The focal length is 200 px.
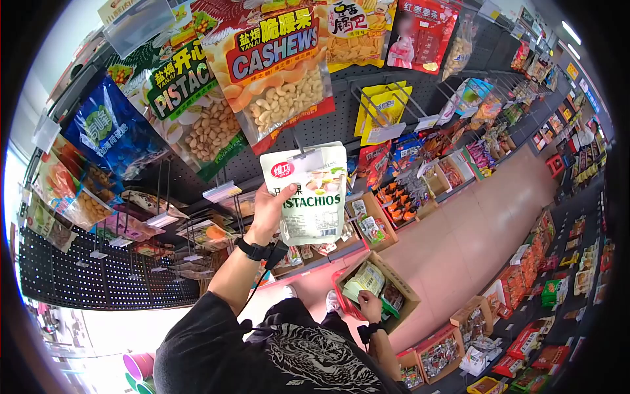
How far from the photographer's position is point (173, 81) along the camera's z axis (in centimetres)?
17.4

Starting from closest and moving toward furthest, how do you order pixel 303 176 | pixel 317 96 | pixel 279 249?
1. pixel 317 96
2. pixel 303 176
3. pixel 279 249

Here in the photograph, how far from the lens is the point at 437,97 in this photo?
61.6 cm

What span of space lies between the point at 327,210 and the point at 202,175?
9.80 inches

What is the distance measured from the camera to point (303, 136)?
0.615 m

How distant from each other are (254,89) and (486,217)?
2.361 metres

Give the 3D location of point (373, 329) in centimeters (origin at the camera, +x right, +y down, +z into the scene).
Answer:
(18.7, 42.4, 50.2)

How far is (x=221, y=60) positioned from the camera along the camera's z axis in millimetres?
176

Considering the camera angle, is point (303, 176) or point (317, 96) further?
point (303, 176)

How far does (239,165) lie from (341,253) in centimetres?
91.7

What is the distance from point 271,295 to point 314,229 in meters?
1.109

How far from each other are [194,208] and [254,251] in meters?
0.415

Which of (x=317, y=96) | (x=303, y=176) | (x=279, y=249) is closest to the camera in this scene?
(x=317, y=96)

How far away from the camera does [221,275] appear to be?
14.43 inches

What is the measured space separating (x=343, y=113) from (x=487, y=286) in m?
2.142

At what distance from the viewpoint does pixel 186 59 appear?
0.171 metres

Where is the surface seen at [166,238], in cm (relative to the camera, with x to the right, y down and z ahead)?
(-69.0, 21.6, 75.0)

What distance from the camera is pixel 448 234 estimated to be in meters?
1.561

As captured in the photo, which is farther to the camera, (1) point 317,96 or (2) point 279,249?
(2) point 279,249

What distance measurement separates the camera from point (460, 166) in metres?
1.479

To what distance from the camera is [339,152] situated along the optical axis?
352 millimetres

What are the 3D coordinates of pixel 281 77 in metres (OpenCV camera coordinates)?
(-0.043, -0.156, 0.238)
